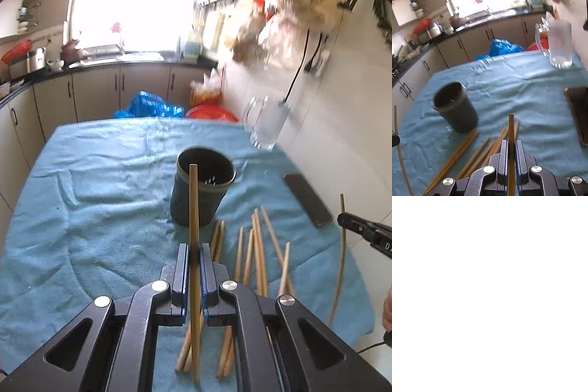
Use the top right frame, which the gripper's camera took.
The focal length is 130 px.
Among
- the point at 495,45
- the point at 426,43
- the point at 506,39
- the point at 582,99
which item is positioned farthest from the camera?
the point at 426,43

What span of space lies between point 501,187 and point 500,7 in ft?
6.71

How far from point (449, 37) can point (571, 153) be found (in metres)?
1.65

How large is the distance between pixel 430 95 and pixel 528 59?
0.43m

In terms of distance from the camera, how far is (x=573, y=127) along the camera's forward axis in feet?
0.73

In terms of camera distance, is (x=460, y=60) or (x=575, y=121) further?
(x=460, y=60)

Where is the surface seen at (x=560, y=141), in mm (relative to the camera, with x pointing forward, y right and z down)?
(213, 135, 83)

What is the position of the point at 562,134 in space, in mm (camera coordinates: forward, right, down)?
(221, 143, 72)

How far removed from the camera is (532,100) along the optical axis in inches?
12.33

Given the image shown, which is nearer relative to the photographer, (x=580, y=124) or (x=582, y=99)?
(x=580, y=124)

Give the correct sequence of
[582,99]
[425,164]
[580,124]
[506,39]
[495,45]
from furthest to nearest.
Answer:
[506,39] > [495,45] > [425,164] > [582,99] > [580,124]

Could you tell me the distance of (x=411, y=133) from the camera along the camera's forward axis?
388mm

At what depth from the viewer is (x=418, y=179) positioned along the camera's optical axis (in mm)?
249

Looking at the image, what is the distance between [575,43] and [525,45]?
2.482ft

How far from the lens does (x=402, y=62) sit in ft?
4.43

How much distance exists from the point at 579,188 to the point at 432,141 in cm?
36.3

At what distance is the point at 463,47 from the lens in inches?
59.29

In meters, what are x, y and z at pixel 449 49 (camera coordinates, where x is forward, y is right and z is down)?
(1.552, -0.541, -0.634)

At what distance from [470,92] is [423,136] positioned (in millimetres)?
209

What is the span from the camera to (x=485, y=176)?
0.07 metres

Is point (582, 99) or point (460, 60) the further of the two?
point (460, 60)

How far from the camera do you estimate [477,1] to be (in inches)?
52.79

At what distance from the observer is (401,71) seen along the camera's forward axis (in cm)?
110.5
